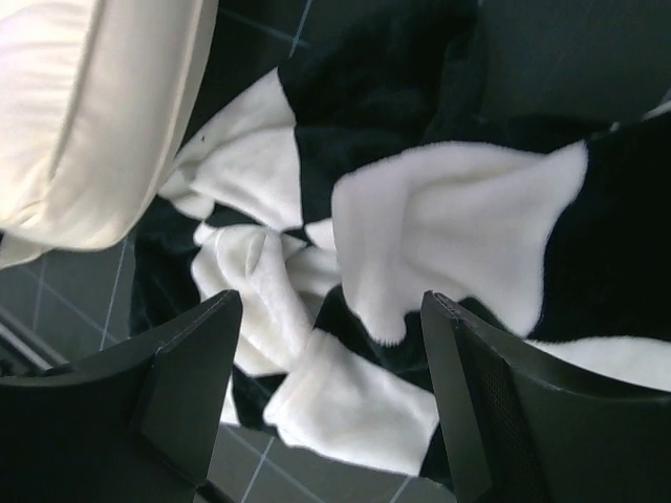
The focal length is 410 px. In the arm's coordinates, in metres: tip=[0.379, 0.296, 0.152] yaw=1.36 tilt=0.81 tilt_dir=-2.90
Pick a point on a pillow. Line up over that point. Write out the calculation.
Pillow: at (101, 75)
Spot straight below the gripper: (345, 291)
Gap right in the picture ≈ -0.100 m
Gap up in the picture ≈ 0.086 m
Picture right, in the arm's axes = (cos(yaw), sin(yaw)) = (cos(1.36), sin(1.36)) = (0.209, 0.978)
Picture up, in the arm's axes = (-sin(yaw), cos(yaw)) = (-0.978, 0.209)
Move = gap right × picture right + gap up × picture up = -0.100 × (0.209, 0.978) + 0.086 × (-0.978, 0.209) = (-0.105, -0.080) m
Goal = tip + move = (0.379, 0.296) + (-0.105, -0.080) = (0.274, 0.216) m
Distance to move = √((-0.105)² + (-0.080)²) = 0.132 m
Lined up already (within 0.02 m)? 0.132 ≥ 0.02, so no
